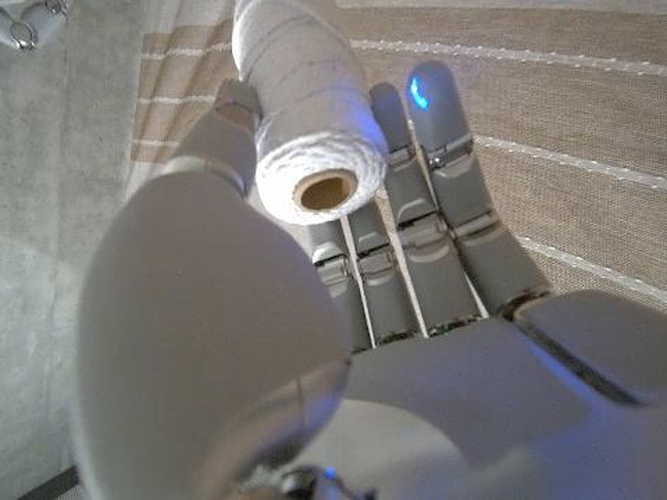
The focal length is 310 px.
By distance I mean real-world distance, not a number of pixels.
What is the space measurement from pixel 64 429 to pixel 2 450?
156 millimetres

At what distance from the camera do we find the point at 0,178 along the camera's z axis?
66.7 centimetres

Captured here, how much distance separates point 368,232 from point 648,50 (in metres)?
0.481

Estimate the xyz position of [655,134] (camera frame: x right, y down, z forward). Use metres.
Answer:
(0.369, -0.122, 0.400)

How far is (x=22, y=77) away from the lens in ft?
2.166

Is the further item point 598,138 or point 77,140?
point 77,140

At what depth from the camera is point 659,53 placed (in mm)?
399

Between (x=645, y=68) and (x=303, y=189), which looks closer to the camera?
(x=303, y=189)

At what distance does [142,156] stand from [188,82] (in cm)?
25.2

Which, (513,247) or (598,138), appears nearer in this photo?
(513,247)

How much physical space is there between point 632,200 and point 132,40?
44.23 inches

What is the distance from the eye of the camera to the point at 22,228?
722mm

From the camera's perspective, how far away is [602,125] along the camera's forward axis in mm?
419

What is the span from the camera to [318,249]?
0.138 meters

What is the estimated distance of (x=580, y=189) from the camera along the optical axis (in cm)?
42.9

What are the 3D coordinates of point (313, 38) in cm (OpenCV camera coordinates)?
(-0.8, -7.3, 11.9)

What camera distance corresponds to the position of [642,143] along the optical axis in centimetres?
40.5

